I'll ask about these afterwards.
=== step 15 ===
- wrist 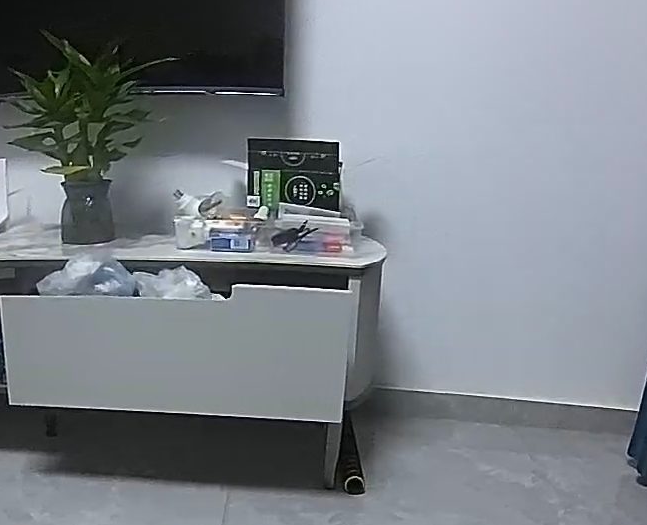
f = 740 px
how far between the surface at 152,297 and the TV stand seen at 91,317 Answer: 0.11m
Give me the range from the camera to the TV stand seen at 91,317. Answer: 1.24m
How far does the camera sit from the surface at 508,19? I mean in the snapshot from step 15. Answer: 1.64m
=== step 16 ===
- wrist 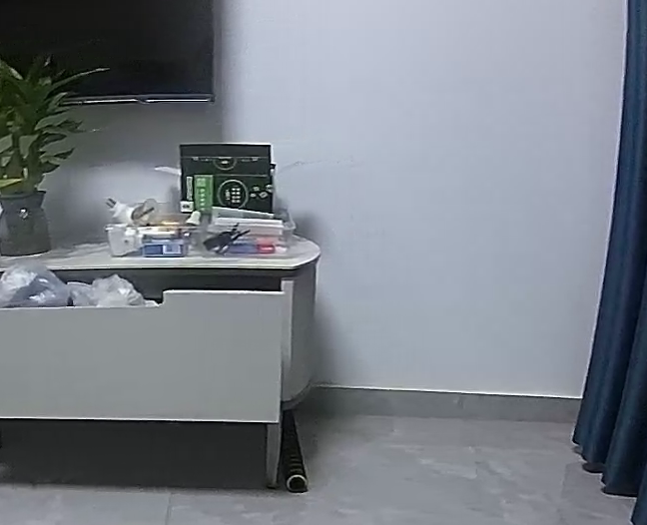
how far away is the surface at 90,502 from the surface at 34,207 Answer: 0.62m
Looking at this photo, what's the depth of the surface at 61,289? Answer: 1.26m
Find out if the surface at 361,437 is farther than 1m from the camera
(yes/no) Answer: yes
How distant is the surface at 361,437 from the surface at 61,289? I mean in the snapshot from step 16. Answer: 0.82m
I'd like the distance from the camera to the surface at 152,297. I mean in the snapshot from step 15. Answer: 1.25m
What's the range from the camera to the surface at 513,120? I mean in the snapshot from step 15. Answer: 1.68m
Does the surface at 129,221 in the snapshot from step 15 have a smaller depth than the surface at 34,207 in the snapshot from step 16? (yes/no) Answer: no
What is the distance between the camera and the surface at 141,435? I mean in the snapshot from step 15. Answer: 1.61m
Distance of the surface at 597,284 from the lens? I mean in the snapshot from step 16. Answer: 1.84m
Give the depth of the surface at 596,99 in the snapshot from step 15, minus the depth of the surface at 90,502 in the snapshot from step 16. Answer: 0.33m
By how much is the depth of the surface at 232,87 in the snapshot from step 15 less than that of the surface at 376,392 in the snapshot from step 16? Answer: 0.26m
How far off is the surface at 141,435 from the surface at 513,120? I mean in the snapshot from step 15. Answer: 1.14m
